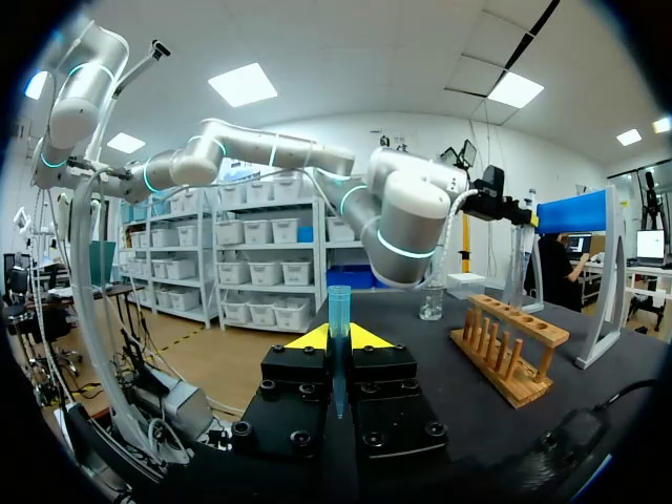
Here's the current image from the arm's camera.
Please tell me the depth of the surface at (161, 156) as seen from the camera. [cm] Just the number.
45.9

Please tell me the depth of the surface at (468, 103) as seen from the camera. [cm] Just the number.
200.6

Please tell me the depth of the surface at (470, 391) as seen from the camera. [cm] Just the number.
20.2

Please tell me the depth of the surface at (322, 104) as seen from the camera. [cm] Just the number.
232.3

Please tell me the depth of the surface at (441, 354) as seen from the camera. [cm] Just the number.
31.7

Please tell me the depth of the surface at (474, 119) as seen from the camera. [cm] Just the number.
233.7

